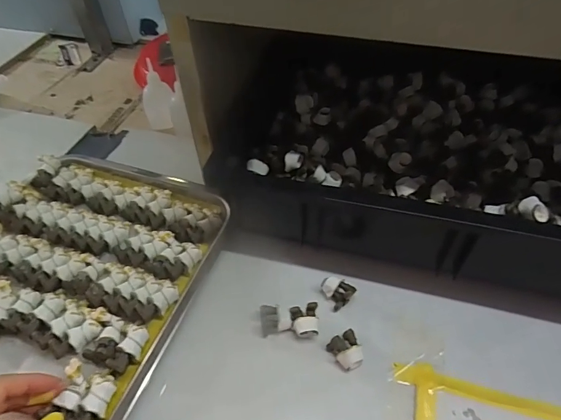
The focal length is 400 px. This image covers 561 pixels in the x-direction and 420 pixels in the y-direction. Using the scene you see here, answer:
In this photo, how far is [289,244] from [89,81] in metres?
0.481

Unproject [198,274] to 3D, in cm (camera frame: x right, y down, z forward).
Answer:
(-7.8, 6.1, 37.8)

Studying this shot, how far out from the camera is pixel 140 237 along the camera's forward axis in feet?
1.313

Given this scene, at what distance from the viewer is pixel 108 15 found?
2.323 feet

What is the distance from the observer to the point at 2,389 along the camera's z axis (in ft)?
0.845

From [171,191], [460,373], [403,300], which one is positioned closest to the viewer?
[460,373]

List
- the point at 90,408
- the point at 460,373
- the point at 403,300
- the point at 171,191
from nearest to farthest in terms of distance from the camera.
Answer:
the point at 90,408, the point at 460,373, the point at 403,300, the point at 171,191

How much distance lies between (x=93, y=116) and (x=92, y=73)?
126 mm

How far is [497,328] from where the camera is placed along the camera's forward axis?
1.141ft

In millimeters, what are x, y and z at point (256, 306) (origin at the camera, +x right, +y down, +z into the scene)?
(-22, 88, 365)

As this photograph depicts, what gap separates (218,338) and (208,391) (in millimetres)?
43

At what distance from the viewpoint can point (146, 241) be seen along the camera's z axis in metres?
0.398

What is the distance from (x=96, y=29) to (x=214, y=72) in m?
0.463

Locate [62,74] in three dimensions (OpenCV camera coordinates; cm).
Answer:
(-37.5, -23.3, 68.3)

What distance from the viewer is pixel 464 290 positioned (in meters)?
0.418

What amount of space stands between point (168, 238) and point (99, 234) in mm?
72

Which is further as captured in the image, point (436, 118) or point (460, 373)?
point (436, 118)

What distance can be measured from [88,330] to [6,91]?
0.486 meters

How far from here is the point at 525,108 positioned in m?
0.501

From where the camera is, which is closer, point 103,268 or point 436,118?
point 103,268

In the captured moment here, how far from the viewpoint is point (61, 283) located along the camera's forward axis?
14.61 inches

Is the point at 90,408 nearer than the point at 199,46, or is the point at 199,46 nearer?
the point at 90,408

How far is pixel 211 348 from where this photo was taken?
345mm
